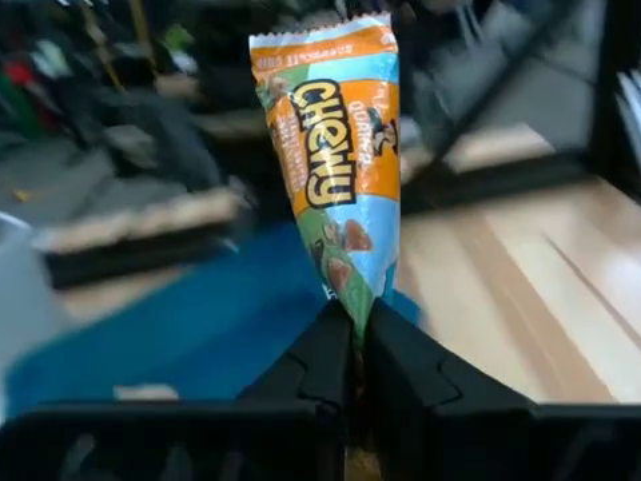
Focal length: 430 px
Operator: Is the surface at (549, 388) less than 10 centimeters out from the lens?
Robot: No.
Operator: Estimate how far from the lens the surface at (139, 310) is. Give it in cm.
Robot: Approx. 35.6 centimeters.
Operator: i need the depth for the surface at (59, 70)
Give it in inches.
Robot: Approx. 148.5 inches.
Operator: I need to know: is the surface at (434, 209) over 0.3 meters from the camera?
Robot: Yes.
